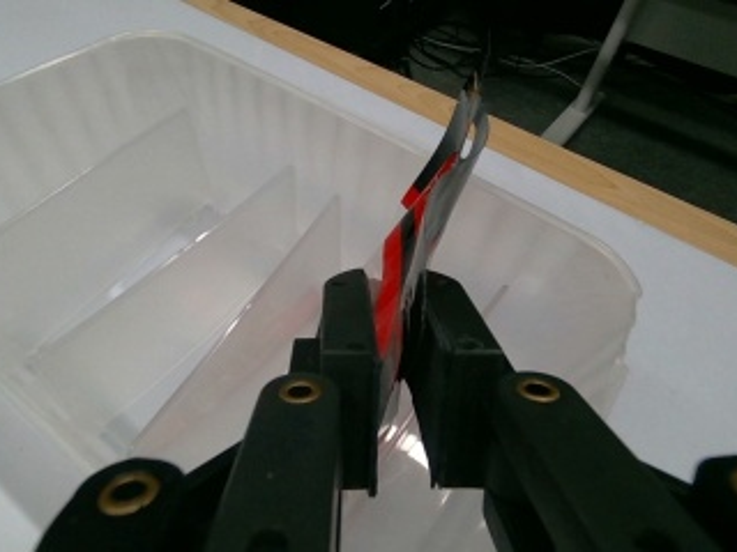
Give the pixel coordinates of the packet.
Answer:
(434, 196)

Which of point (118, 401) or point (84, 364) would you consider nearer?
point (84, 364)

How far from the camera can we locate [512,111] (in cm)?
163.3

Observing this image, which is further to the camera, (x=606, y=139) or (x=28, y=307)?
(x=606, y=139)

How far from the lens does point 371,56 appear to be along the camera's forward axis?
158.4cm

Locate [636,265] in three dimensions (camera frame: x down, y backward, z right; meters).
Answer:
(-0.006, -0.290, 0.151)

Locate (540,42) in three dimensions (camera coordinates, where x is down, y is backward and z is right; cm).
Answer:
(-85.9, -186.2, 62.8)

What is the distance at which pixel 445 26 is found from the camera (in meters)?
1.890

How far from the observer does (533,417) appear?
0.064 metres

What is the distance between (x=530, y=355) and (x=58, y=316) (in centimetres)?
20.7

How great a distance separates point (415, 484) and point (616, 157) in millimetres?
1540

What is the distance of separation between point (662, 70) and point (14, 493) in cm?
211.9

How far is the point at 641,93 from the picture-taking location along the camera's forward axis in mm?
1733

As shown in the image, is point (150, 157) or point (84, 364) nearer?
point (84, 364)

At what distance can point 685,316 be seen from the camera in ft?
0.891

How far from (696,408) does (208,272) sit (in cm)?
23.0

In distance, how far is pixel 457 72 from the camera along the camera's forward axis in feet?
5.654

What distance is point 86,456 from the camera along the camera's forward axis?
192 millimetres
